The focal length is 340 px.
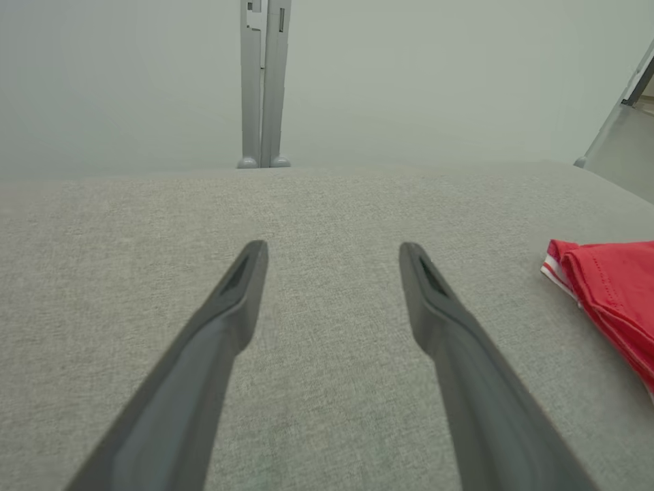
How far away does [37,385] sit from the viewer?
0.155 metres

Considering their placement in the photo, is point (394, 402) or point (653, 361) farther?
point (653, 361)

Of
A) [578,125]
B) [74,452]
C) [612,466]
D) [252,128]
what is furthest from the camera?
[578,125]

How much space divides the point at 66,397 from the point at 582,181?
0.630 metres

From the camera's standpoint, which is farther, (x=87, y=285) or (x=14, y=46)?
(x=14, y=46)

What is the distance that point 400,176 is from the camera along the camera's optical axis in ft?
1.344

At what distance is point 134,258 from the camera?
0.744ft

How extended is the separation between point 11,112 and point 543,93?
3.569 feet

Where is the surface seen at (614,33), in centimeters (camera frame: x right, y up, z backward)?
(69.8, 51.3, -76.3)

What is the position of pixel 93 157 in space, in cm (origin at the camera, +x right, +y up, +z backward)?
(-40.8, 15.3, -56.3)

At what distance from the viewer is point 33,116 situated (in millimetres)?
493

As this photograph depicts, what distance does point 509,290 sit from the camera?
10.13 inches

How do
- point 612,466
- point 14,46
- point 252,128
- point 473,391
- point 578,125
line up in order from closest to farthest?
point 473,391
point 612,466
point 14,46
point 252,128
point 578,125

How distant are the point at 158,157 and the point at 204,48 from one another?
210 millimetres

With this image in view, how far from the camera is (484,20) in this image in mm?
639

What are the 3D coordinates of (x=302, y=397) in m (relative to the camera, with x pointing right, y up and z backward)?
(-0.013, -0.077, -0.171)

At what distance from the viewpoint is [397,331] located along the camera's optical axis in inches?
8.30

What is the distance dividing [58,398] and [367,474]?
0.148 metres

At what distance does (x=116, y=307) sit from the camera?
194 millimetres

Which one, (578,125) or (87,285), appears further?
(578,125)

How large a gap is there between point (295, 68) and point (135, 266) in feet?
1.634

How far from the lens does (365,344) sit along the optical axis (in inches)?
7.88

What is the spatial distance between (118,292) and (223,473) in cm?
12.5
